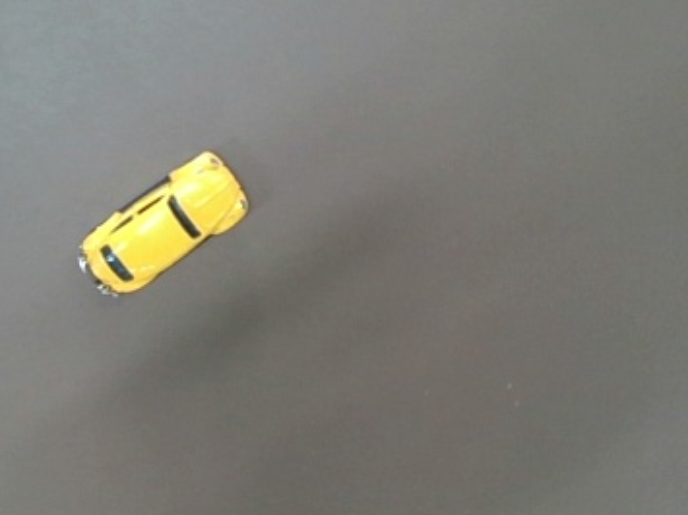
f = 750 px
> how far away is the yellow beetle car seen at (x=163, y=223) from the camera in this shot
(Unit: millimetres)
446 mm
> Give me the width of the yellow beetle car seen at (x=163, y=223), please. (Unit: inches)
1.7 in
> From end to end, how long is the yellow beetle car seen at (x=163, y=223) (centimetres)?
11.0 cm
